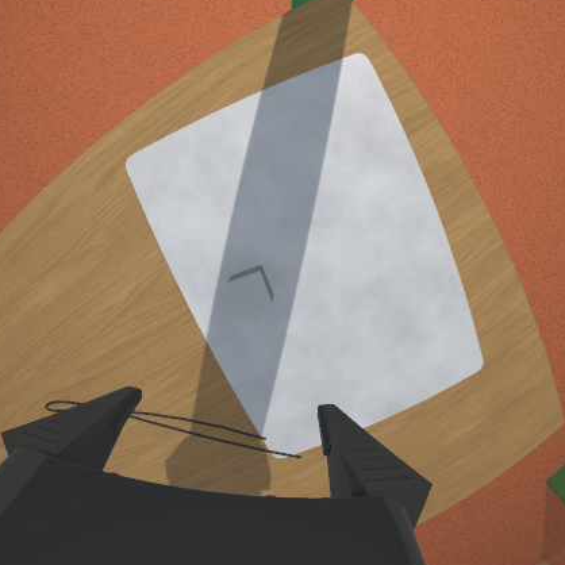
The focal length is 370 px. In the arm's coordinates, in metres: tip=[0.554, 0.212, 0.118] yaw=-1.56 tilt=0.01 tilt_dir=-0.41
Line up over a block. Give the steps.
Block: at (250, 289)
Where the gripper would land: (257, 286)
Gap right in the image: about -0.006 m
Gap up in the image: about -0.003 m
Image right, in the arm's axes = (cos(yaw), sin(yaw)) = (cos(-1.56), sin(-1.56)) = (0.011, -1.000)
Image up, in the arm's axes = (-sin(yaw), cos(yaw)) = (1.000, 0.011)
Move = gap right * image right + gap up * image up = -0.006 * (0.011, -1.000) + (-0.003) * (1.000, 0.011) = (-0.003, 0.006) m
Goal = tip + move = (0.554, 0.212) + (-0.003, 0.006) = (0.551, 0.218) m
Distance to move = sqrt((-0.003)^2 + 0.006^2) = 0.007 m
Lined up to begin with (within 0.02 m)? 0.007 < 0.02, so yes
